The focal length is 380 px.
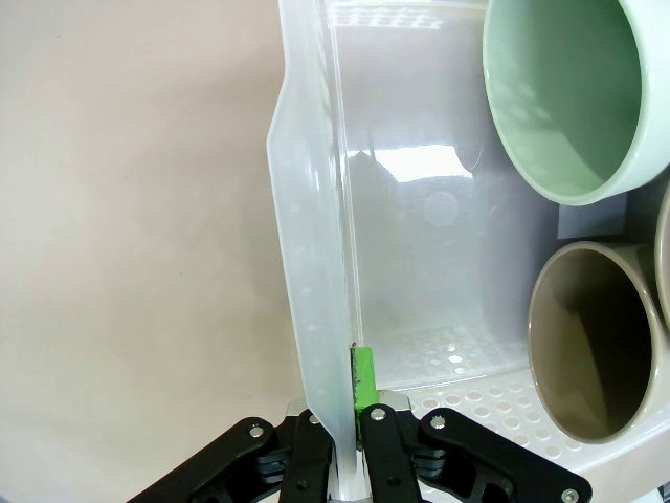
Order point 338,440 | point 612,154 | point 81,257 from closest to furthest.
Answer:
point 338,440 < point 612,154 < point 81,257

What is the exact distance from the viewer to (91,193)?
0.507 ft

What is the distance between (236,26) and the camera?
0.452ft

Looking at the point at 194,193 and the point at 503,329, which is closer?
the point at 194,193

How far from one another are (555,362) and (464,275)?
2.61 inches

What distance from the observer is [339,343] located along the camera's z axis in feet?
0.31

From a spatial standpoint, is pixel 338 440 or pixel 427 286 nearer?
pixel 338 440

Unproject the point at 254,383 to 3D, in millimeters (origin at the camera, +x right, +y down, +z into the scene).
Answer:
(-38, 65, 192)

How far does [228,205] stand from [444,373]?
14.6cm

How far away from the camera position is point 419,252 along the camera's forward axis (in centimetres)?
17.8

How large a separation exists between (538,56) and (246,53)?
0.413 ft

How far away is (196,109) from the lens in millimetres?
147

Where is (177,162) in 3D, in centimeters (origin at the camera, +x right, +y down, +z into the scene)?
(-6.5, -4.2, 15.4)

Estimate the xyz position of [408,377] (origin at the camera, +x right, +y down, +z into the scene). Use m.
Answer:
(0.046, 0.066, 0.202)

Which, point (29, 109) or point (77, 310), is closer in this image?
point (29, 109)

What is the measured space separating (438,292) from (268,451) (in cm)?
12.0

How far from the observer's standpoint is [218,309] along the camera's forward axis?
177mm

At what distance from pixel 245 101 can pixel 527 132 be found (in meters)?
0.12

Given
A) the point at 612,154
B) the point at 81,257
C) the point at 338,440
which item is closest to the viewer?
the point at 338,440

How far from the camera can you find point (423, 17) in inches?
5.72

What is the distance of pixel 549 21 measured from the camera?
0.12m

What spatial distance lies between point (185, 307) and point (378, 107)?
130 millimetres

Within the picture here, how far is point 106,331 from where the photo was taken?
0.18 m
